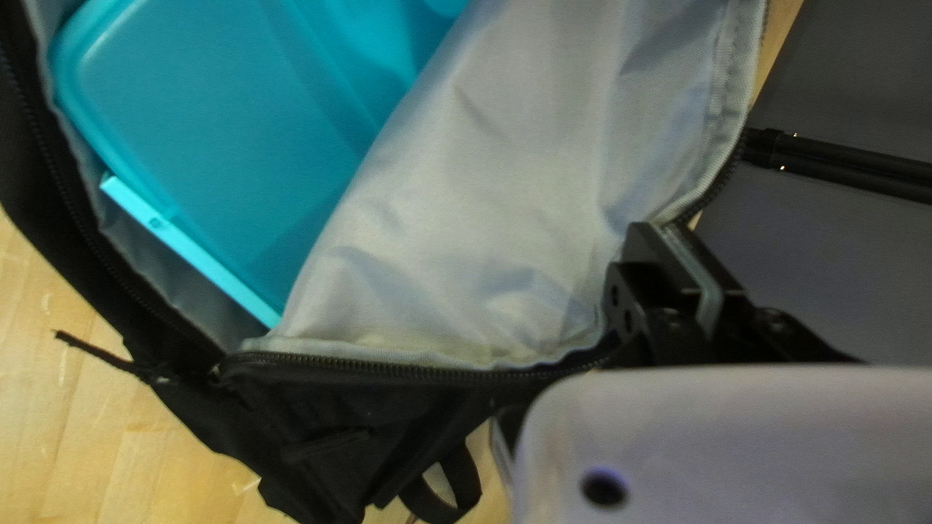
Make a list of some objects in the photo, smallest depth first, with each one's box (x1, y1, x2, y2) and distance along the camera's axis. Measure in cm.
1. blue plastic container: [50, 0, 466, 327]; 18.0 cm
2. black rod: [742, 128, 932, 204]; 56.2 cm

